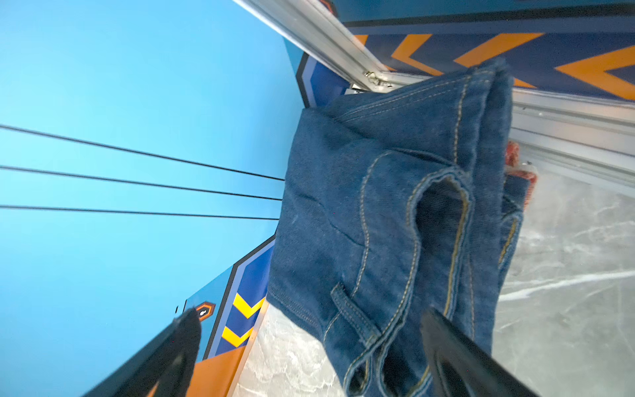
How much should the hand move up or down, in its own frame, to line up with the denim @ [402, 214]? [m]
You'd move 0.021 metres up.
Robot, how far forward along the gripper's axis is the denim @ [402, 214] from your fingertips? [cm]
Roughly 4.4 centimetres ahead of the tips.
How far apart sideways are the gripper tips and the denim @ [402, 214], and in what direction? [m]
For the denim @ [402, 214]: 0.053 metres right.
